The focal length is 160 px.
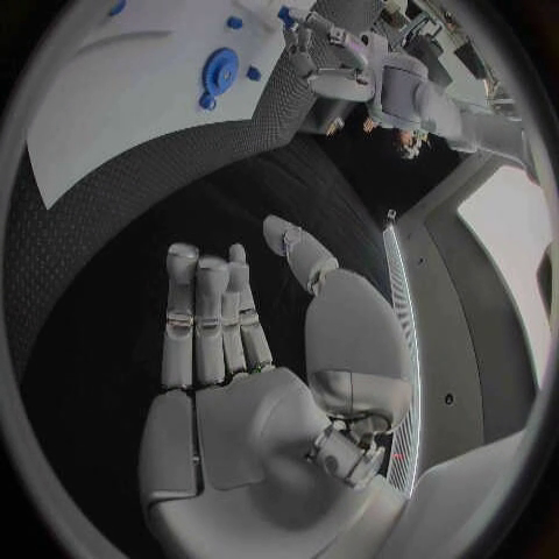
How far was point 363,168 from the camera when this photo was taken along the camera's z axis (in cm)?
230.1

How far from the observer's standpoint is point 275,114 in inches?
14.66

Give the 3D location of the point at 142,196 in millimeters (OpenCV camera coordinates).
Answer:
(-210, -105, 185)

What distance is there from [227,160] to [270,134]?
0.204 m

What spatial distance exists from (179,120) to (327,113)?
1463 mm

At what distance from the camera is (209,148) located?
26.1 cm

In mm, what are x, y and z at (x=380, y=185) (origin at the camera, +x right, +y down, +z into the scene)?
(1937, -1368, 2336)

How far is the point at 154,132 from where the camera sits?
0.436 ft

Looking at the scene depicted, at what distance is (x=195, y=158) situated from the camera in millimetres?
248

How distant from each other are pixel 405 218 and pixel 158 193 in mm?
3678

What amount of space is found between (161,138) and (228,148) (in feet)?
0.663

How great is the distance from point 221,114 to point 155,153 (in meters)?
0.133

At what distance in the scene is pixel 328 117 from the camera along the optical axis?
41.88 inches

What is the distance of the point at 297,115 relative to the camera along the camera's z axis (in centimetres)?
49.6

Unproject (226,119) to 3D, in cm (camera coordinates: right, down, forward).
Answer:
(-9.3, -24.5, 23.6)

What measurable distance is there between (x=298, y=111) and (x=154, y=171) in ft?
1.816

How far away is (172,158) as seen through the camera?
0.198m

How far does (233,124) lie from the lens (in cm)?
26.6
